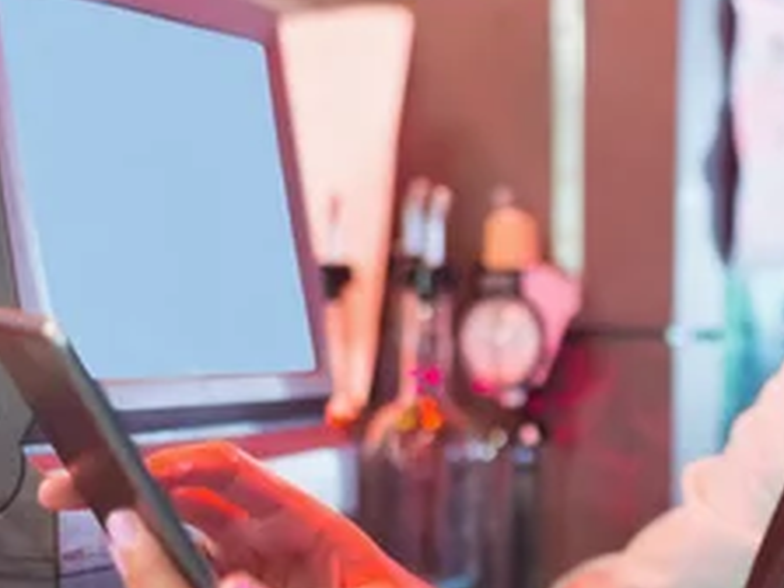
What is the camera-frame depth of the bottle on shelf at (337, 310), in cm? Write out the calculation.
Opposite edges: (334, 194), (341, 427)
Physical size parallel to the image plane ≈ 22.9 cm
Size in pixels = √((341 − 334)² + (427 − 194)²) = 233 px
Focal length ≈ 1810 px
Distance = focal length × physical size / size in pixels = 1810 × 22.9 / 233 = 177.9 cm
